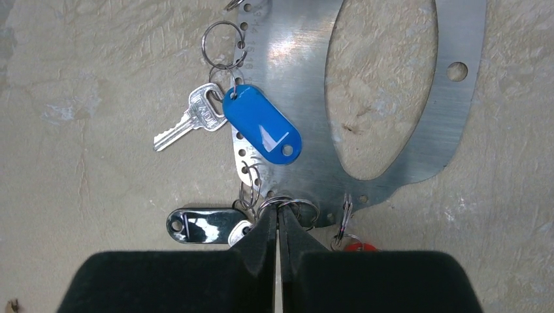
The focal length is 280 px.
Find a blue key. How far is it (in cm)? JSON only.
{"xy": [259, 120], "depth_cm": 14.6}
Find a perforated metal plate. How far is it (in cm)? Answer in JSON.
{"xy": [287, 36], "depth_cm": 14.5}
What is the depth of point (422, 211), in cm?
14.2
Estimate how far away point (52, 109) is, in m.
0.175
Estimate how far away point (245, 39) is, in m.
0.149
